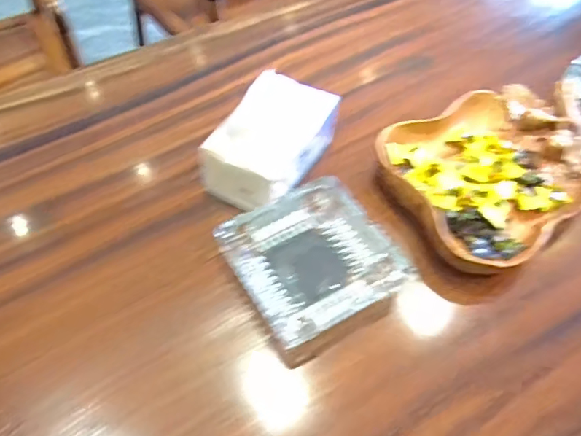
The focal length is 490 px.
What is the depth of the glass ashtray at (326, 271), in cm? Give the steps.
Edge pixels: (280, 196), (356, 328)
Physical span ≈ 16.0 cm
Span in the image = sqrt((356 - 280)^2 + (328 - 196)^2) = 152 px
Depth = focal length * physical span / span in the image = 490 * 16.0 / 152 = 51.6 cm
